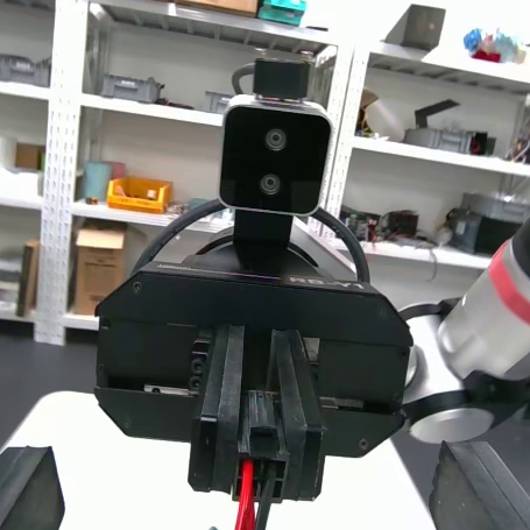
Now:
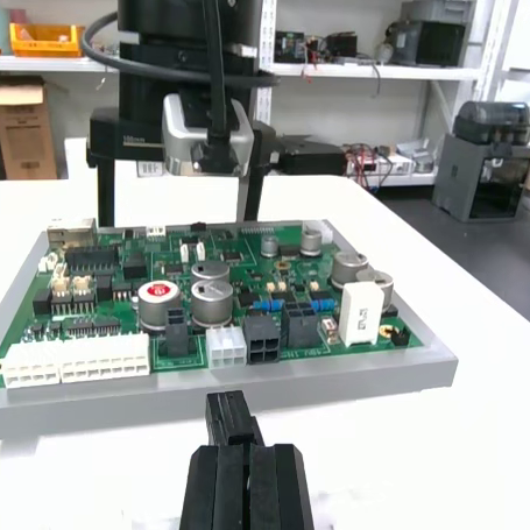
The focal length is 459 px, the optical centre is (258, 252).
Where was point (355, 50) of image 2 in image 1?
[416, 228]
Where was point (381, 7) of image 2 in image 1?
[443, 194]
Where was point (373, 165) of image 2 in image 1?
hidden
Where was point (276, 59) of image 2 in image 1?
[338, 235]
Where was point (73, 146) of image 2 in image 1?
hidden
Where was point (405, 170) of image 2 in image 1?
hidden
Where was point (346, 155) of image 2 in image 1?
hidden
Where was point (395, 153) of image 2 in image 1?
hidden
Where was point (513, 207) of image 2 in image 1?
out of view
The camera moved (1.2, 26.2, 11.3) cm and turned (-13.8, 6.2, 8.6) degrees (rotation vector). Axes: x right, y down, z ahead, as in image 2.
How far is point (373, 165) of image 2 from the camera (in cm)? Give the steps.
In image 1: hidden, so can't triangulate
Depth ≈ 284.5 cm
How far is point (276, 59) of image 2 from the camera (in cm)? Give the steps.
In image 1: (338, 235)
Lens distortion: small
Corrected for the turn = (338, 235) rotated by (13.8, -6.2, -8.6) degrees = (278, 114)
Disparity in y = 114 - 59 = 55 px
Pixels from centre = 114 - 252 = -138 px
Depth = (focal length · move down - pixels from centre · move ahead) / disparity = (459 · 26.2 - (-138) · 11.3) / 55 = (12025.8 - (-1559.4)) / 55 = 13585.2 / 55 = 247.0 cm
